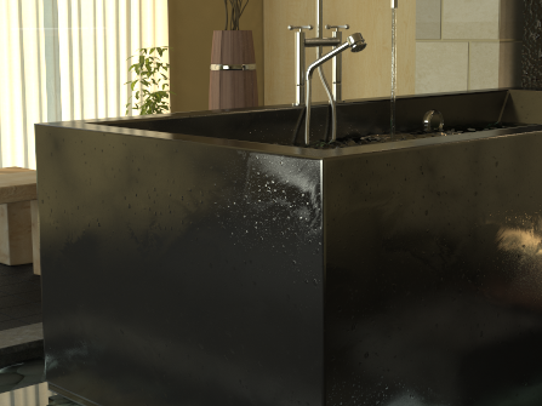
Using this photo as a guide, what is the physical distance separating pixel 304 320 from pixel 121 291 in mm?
635

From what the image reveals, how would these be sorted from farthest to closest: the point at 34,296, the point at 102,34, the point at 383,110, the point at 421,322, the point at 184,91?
the point at 184,91
the point at 102,34
the point at 34,296
the point at 383,110
the point at 421,322

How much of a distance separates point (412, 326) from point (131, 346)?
28.2 inches

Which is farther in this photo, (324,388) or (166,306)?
(166,306)

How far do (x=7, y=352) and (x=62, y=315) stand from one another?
41 cm

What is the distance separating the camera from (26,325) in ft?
11.9

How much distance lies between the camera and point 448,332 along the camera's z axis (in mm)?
2348

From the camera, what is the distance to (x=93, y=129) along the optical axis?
2.63 metres

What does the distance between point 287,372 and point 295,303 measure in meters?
0.15

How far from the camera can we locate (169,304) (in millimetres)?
2449

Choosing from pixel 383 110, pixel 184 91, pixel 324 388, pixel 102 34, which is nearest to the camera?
pixel 324 388

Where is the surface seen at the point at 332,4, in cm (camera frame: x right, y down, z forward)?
(33, -105, 570)

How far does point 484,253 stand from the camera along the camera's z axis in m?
2.40

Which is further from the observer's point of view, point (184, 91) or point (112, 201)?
point (184, 91)

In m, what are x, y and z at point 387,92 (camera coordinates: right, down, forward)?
(0.59, -0.56, 5.49)

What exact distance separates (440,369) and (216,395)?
493mm

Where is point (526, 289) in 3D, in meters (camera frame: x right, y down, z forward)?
(0.60, 0.20, 2.53)

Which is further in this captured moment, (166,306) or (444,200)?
(166,306)

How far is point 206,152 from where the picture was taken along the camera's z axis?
2282 mm

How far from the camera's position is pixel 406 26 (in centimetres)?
534

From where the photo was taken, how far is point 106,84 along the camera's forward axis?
5.40 metres

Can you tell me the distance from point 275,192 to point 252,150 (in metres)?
0.10

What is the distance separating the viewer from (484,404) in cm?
247
